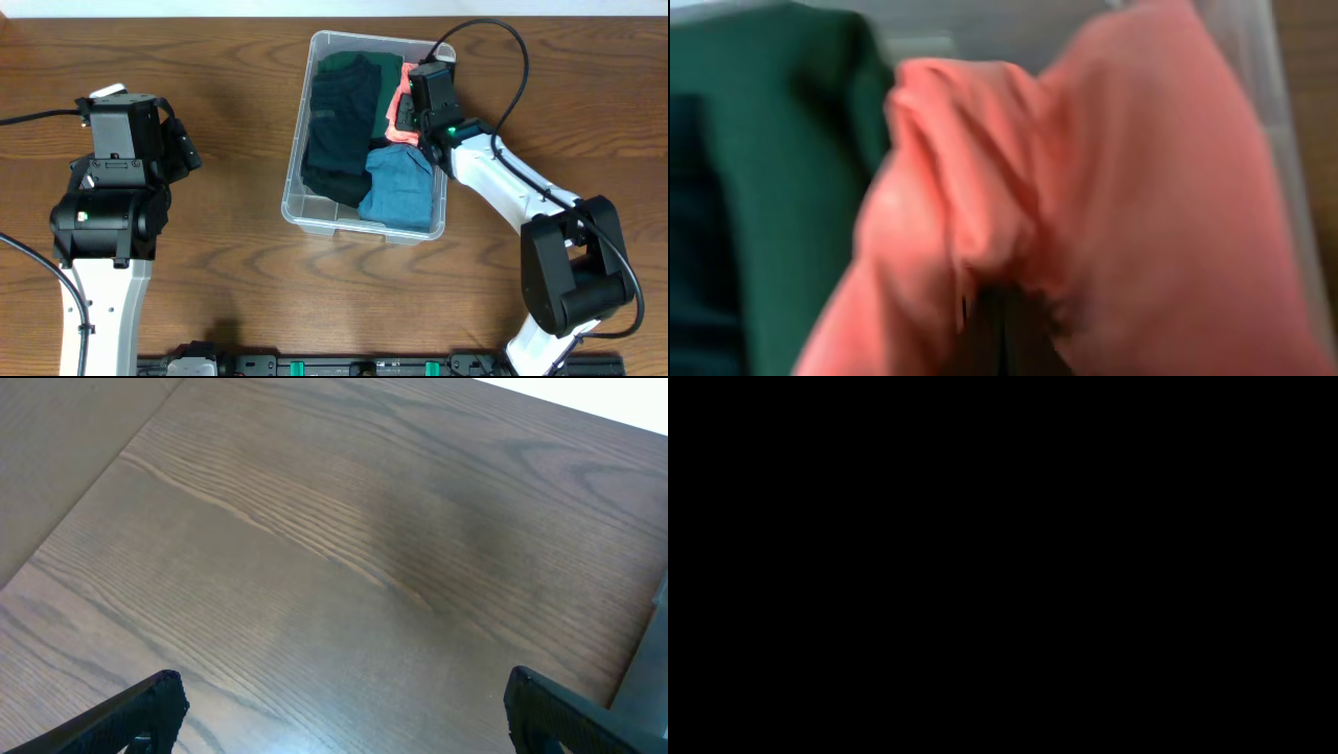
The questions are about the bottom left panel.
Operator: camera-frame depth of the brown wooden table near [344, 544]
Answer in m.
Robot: About 0.428 m.
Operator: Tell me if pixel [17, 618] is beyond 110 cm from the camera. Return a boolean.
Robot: False
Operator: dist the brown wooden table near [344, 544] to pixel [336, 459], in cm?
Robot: That's roughly 13.2 cm.
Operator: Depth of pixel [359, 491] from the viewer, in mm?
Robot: Somewhere near 453 mm.
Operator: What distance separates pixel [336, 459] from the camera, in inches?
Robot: 18.7 in from the camera.
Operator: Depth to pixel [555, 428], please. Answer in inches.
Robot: Maybe 18.0 in.
